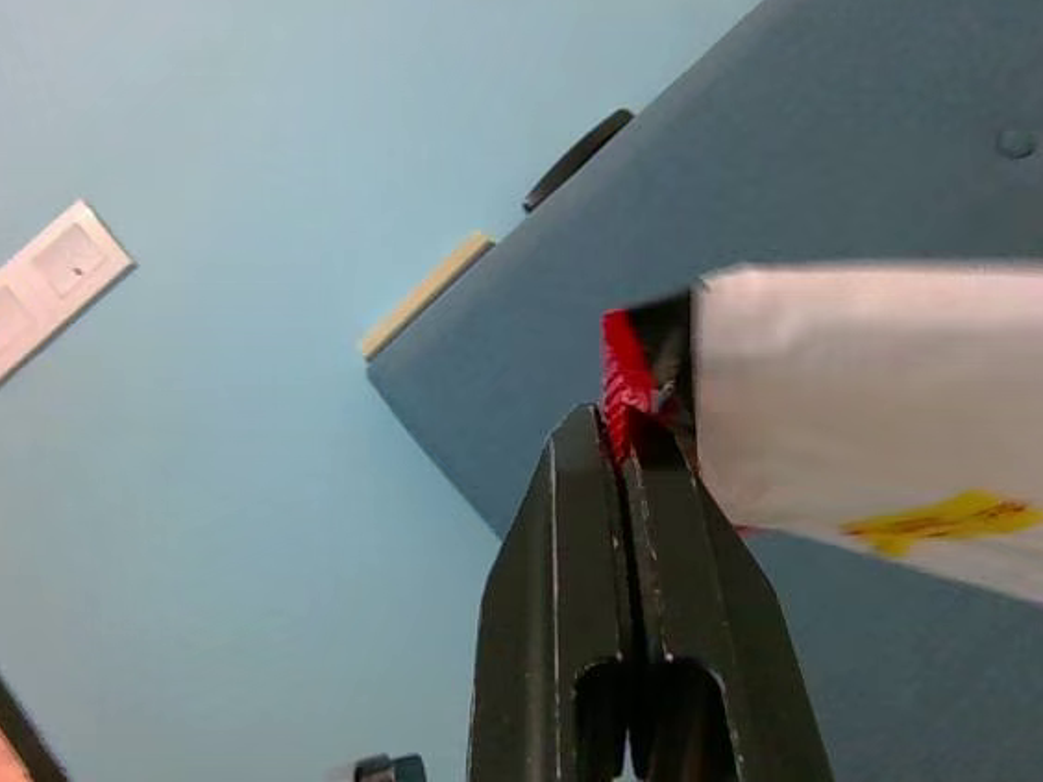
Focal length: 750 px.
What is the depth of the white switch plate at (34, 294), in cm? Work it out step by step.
Physical size ≈ 8.3 cm
Opposite edges: (7, 262), (64, 328)
Apparent size = sqrt((64 - 7)^2 + (328 - 262)^2) = 87 px
Depth = focal length * physical size / apparent size = 750 * 8.3 / 87 = 71.6 cm
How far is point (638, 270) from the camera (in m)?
0.550
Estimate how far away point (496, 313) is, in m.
0.557
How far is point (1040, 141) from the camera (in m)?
0.544
